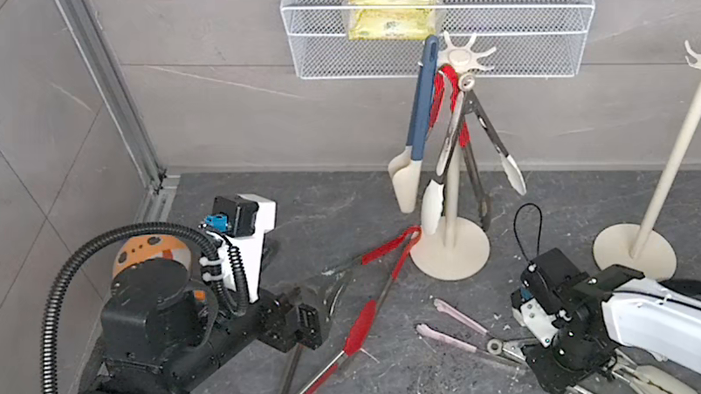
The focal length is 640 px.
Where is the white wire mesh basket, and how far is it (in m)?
(375, 18), 0.873 m
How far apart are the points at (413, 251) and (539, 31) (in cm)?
42.1
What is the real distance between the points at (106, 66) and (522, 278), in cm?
77.5
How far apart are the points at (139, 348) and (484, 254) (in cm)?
70.8
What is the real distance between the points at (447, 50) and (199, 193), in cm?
62.8
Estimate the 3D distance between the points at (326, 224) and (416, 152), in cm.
33.5
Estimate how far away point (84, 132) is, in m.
1.054
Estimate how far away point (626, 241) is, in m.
1.122
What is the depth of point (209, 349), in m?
0.538
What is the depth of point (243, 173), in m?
1.246
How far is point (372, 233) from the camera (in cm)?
114.1
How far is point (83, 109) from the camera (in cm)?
104.8
